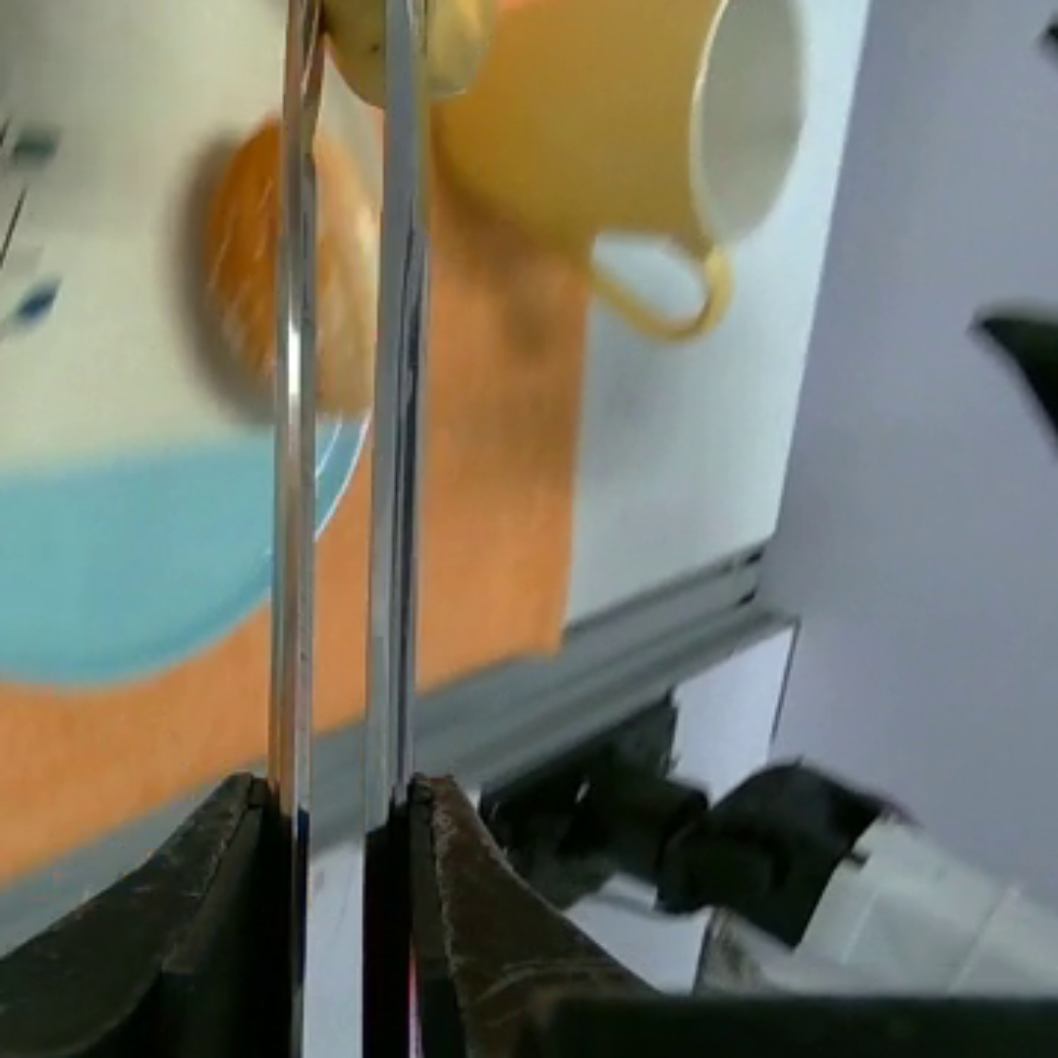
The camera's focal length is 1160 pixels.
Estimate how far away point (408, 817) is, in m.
0.12
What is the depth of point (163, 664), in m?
0.35
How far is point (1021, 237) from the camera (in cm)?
69.3
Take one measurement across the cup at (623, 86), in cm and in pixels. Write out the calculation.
Actual span ≈ 10.7 cm
Opposite edges: (516, 9), (777, 196)
Span in the image = √((777 - 516)² + (196 - 9)²) = 321 px
